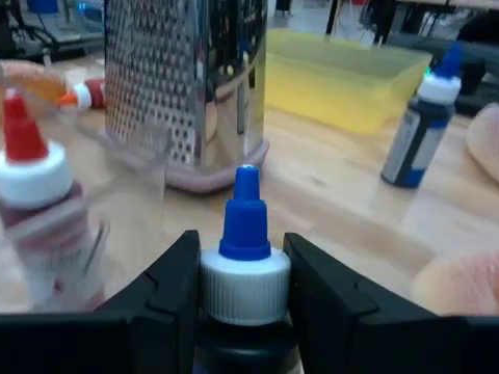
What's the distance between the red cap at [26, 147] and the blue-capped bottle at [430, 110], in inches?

11.3 inches

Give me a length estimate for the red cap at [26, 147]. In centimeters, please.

2.5 centimeters

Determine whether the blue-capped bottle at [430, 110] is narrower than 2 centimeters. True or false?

false

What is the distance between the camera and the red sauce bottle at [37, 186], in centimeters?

13.2 centimeters

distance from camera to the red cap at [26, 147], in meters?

0.130 meters

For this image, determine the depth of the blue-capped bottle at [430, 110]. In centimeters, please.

26.8 centimeters

